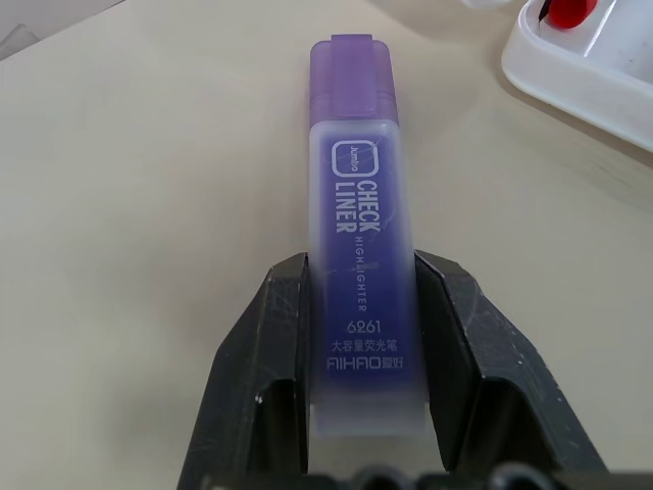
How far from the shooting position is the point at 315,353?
80mm

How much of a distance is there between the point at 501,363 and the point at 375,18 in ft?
0.452

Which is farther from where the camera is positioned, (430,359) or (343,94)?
(343,94)

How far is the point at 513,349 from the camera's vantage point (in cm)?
6.1

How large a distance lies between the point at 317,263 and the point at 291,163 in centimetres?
4.7

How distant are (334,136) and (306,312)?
1.97 inches

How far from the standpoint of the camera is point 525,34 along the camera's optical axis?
4.90 inches

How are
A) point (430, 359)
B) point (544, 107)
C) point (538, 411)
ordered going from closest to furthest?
point (538, 411) → point (430, 359) → point (544, 107)

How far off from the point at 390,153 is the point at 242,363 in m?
0.062

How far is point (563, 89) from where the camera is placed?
0.125 m

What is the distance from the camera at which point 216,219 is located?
114 millimetres

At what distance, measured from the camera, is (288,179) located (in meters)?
0.122

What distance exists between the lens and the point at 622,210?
0.366ft

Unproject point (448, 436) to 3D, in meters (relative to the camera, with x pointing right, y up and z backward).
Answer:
(0.021, -0.033, -0.068)

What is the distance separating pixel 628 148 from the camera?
123 millimetres

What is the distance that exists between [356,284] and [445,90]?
84 mm

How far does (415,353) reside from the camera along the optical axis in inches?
3.09

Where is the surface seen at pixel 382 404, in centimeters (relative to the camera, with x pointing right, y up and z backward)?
(1.1, -3.1, -7.6)

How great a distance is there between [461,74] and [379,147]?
0.059 m

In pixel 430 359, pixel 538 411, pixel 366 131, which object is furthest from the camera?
pixel 366 131

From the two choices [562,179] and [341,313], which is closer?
[341,313]

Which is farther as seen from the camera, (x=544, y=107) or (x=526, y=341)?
(x=544, y=107)

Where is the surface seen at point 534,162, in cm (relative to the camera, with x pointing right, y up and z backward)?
(6.2, 2.4, -11.9)
